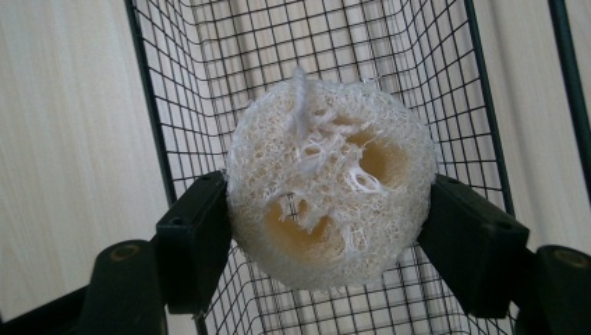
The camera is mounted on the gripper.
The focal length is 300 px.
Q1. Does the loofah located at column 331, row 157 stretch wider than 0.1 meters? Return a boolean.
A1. False

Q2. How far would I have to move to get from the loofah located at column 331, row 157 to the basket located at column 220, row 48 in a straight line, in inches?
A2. 6.6 inches.

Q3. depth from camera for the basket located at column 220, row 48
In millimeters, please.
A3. 212 millimeters.

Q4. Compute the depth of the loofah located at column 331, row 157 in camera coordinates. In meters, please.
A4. 0.080 meters.

